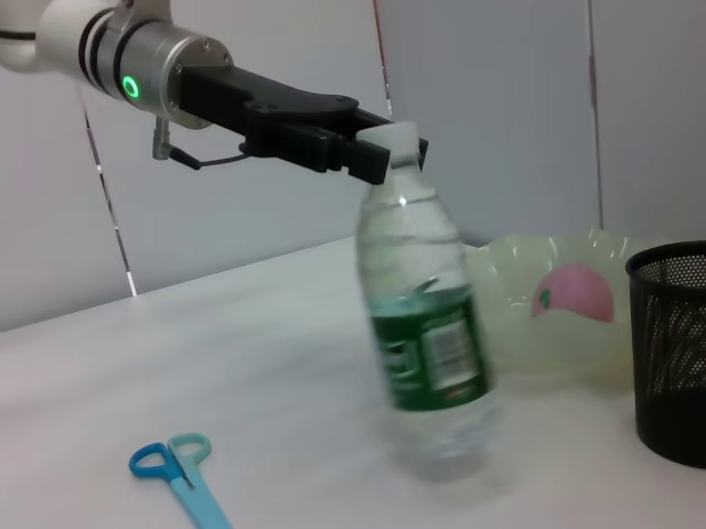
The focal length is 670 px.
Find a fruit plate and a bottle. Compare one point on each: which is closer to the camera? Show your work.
Fruit plate: at (559, 344), depth ~ 45.8 cm
Bottle: at (417, 294), depth ~ 34.0 cm
Depths: 34.0 < 45.8
Closer to the camera: bottle
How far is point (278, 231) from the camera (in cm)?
94.4
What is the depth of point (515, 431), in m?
0.42
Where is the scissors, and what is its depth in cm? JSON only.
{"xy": [180, 473], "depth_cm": 42.5}
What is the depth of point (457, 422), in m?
0.35
